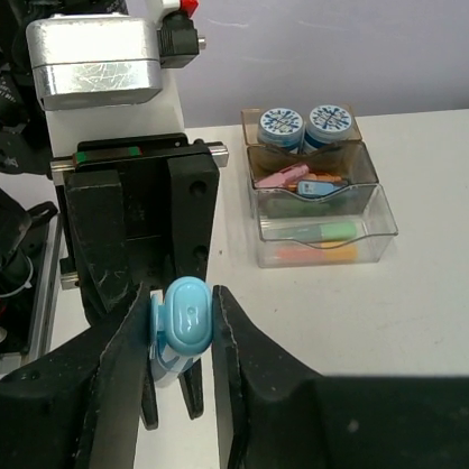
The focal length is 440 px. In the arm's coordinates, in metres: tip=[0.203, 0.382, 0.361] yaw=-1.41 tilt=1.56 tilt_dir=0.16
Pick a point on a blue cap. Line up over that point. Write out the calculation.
Blue cap: pixel (182, 318)
Spot straight below the gripper: (190, 381)
Gap right in the picture ≈ 0.001 m
Gap up in the picture ≈ -0.017 m (measured parallel to the ground, though from here the point appears above the landing spot)
Picture right, in the arm's axes = (cos(yaw), sin(yaw)) = (cos(-1.41), sin(-1.41)) = (0.160, -0.987)
Picture up, in the arm's axes = (-sin(yaw), cos(yaw)) = (0.987, 0.160)
Move = gap right × picture right + gap up × picture up = 0.001 × (0.160, -0.987) + (-0.017) × (0.987, 0.160) = (-0.017, -0.004) m
Target = tip + move = (0.203, 0.382) + (-0.017, -0.004) = (0.186, 0.378) m
Length of the move = √((-0.017)² + (-0.004)²) = 0.017 m
Lined up to begin with (within 0.02 m)? 0.017 < 0.02, so yes
